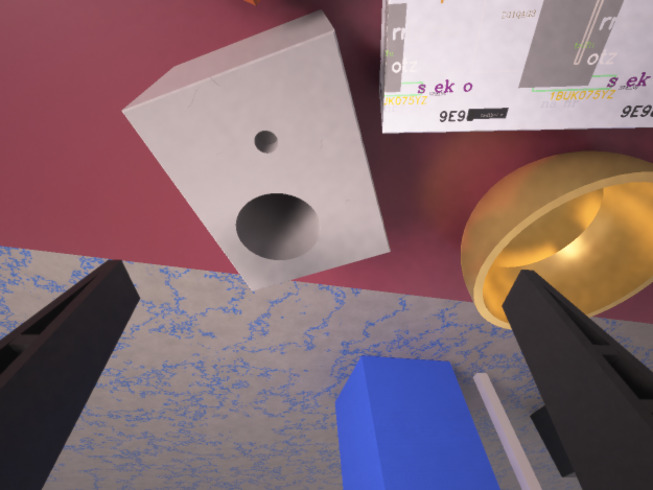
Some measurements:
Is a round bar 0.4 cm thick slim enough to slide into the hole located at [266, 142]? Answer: Yes
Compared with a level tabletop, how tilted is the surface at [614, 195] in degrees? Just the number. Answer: 59
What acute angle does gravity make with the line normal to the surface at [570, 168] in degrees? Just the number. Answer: 84
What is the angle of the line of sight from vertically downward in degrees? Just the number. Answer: 40
